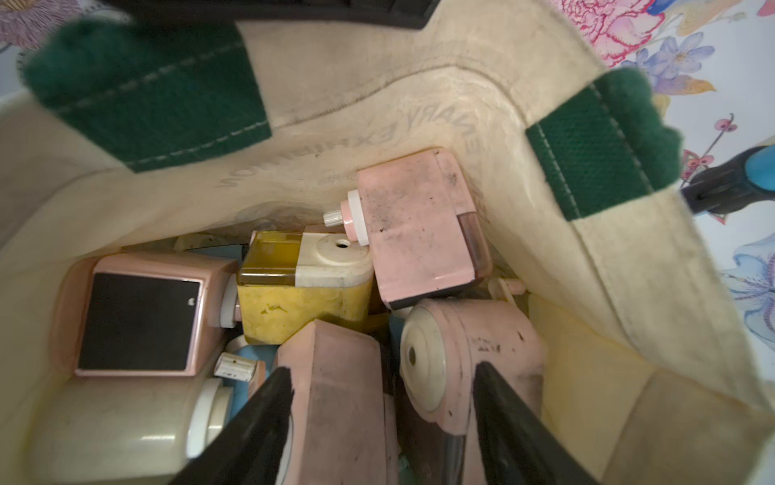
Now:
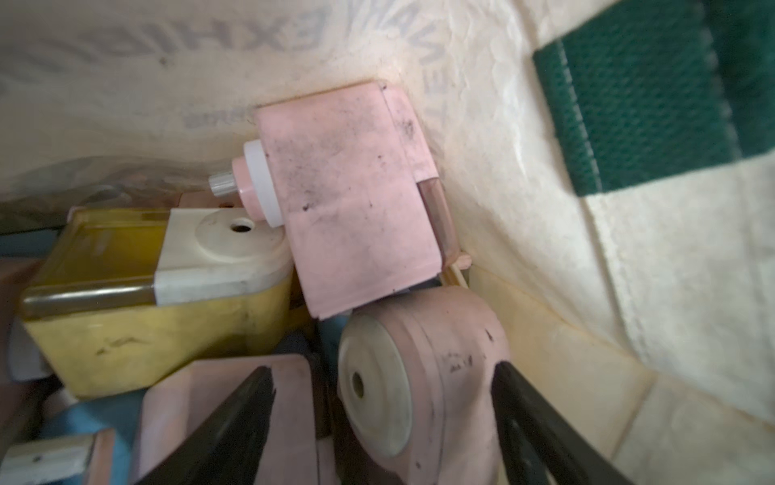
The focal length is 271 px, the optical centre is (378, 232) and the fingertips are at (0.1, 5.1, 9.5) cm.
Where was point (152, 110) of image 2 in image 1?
[305, 177]
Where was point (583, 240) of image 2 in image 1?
[579, 254]
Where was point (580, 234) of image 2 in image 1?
[576, 249]
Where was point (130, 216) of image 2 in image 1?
[280, 236]
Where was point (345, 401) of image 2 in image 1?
[403, 371]
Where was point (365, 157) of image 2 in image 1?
[421, 198]
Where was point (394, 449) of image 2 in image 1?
[434, 403]
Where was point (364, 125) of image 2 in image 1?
[422, 178]
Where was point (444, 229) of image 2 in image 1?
[478, 249]
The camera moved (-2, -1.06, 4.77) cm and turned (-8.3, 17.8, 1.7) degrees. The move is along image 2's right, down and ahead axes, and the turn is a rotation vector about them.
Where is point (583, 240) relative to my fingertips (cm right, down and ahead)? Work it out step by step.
In image 1: (579, 254)
Lens distortion: small
Corrected for the turn = (579, 254) rotated by (8.3, -17.8, -1.7) degrees = (470, 210)
Disparity in x = 470 - 583 = -113 px
Pixels from centre = 470 - 378 = 92 px
Depth = (focal length · move right - pixels from centre · move ahead) / disparity = (271 · (-2) - 92 · 4.77) / (-113) = (-542 - 438.84) / (-113) = -980.84 / (-113) = 8.7 cm
Right of the camera = (x - centre x) · depth / focal length = (583 - 378) · 8.7 / 271 = 6.6 cm
Down from the camera = (y - centre y) · depth / focal length = (240 - 232) · 8.7 / 271 = 0.3 cm
From the fingertips = (right, down, depth) - fingertips = (6.6, 0.3, 8.7) - (0.1, 5.1, 9.5) = (6.5, -4.8, -0.8) cm
Between the fingers? no
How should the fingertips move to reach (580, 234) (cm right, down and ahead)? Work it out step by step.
In image 1: (576, 249)
Lens distortion: small
Corrected for the turn = (576, 249) rotated by (8.3, -17.8, -1.7) degrees = (468, 206)
Disparity in x = 468 - 580 = -112 px
Pixels from centre = 468 - 378 = 90 px
Depth = (focal length · move right - pixels from centre · move ahead) / disparity = (271 · (-2) - 90 · 4.77) / (-112) = (-542 - 429.3) / (-112) = -971.3 / (-112) = 8.7 cm
Right of the camera = (x - centre x) · depth / focal length = (580 - 378) · 8.7 / 271 = 6.5 cm
Down from the camera = (y - centre y) · depth / focal length = (234 - 232) · 8.7 / 271 = 0.1 cm
From the fingertips = (right, down, depth) - fingertips = (6.5, 0.1, 8.7) - (0.1, 5.1, 9.5) = (6.4, -5.0, -0.8) cm
Between the fingers? no
